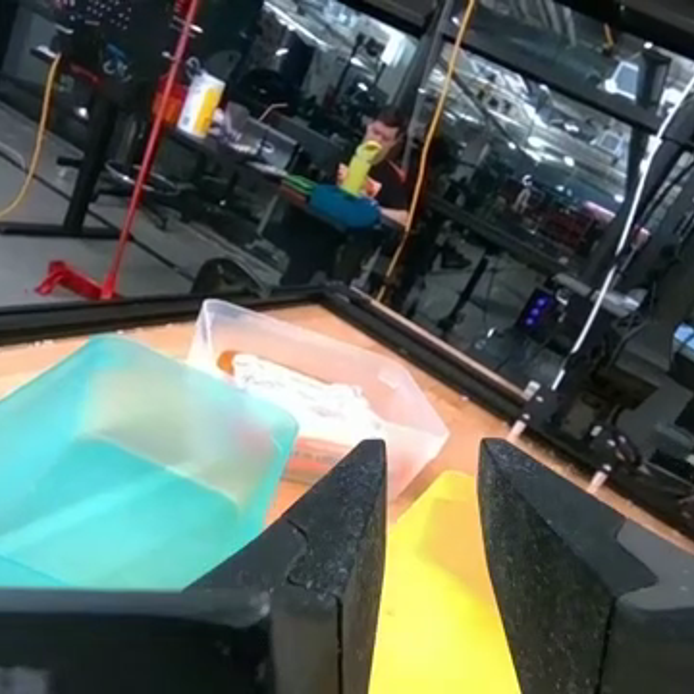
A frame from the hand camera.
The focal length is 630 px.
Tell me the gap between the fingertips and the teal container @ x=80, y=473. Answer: About 29.8 cm straight-line.
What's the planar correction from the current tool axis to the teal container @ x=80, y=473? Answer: Go 17.4 cm left and 12.6 cm down.
